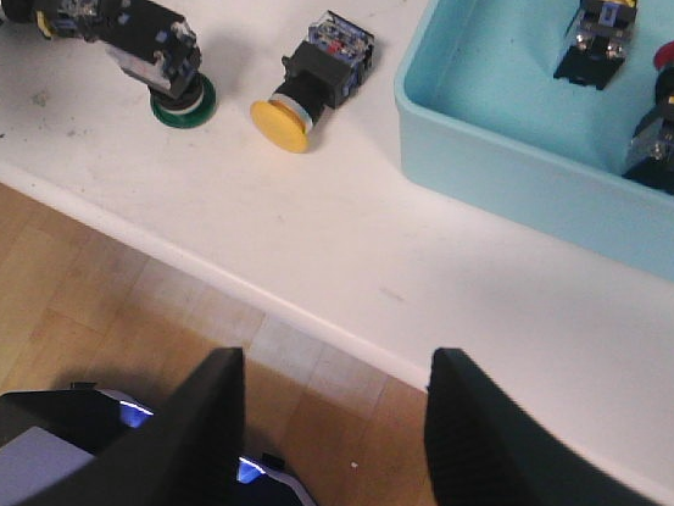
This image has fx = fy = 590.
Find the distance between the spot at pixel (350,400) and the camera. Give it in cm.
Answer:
Roughly 108.1 cm from the viewpoint.
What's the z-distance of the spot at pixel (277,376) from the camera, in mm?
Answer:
The depth is 1085 mm.
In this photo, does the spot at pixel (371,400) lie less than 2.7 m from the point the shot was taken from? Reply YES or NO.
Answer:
YES
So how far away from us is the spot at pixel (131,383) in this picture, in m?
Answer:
Maybe 1.079 m.
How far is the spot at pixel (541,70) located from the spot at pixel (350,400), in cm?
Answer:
Estimated: 82.2 cm.
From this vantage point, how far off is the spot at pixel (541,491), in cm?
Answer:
Looks like 6.9 cm.
